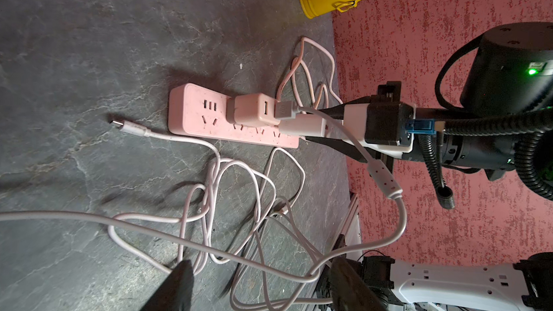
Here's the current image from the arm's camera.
**Question:** How far is the pink power strip from where the fingertips are?
**Answer:** The distance separating the pink power strip from the fingertips is 15.2cm.

